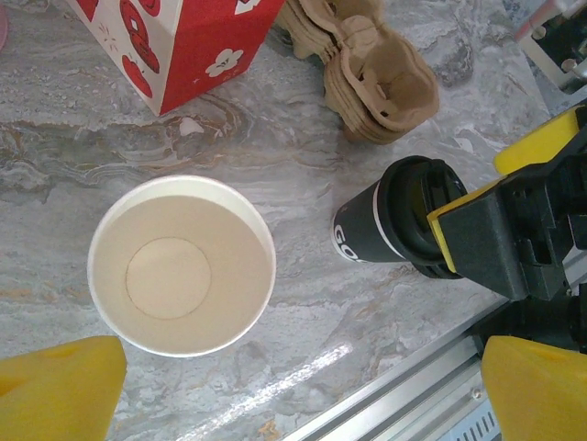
Prompt: Give the horizontal offset in the image from the fingertips to the brown cup tray at (376,73). Give it in inches.
Response: 3.2 inches to the right

Prompt: How far ahead of the fingertips is the empty open cup at (182,266), measured along the gripper's pointing direction, in inches?
Response: 6.4 inches

Prompt: Tell me whether the brown cup tray at (376,73) is above or below the gripper axis in the wrist view, and how far. Give it in inches.
Response: 1.9 inches up

Prompt: how far till the fingertips are even with the brown cup tray at (376,73)
Give it in inches.
Response: 14.4 inches

Prompt: how far left-right is the empty open cup at (182,266) relative to the hand
Give it in inches.
Response: 3.6 inches to the left

